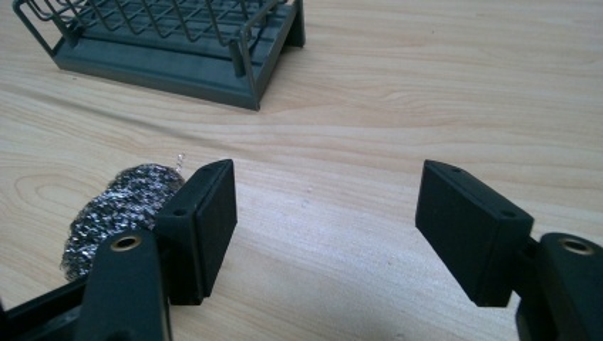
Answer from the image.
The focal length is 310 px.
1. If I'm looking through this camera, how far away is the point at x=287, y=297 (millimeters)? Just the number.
144
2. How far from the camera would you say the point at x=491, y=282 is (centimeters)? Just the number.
7.3
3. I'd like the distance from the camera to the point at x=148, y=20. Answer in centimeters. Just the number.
28.4
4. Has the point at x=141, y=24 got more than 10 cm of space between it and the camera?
Yes.
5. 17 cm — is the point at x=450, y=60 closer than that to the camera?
No.
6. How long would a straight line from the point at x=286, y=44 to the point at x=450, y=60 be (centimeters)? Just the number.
14.1
